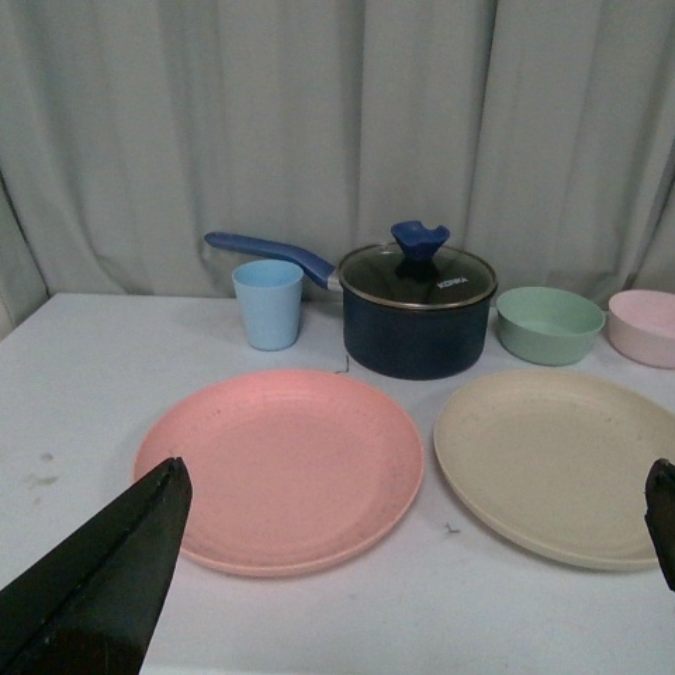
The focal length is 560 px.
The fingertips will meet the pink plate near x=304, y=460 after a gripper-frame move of 51mm to the left, 248mm down and 281mm forward.
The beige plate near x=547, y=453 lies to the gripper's right.
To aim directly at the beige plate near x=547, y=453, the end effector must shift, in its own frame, down.
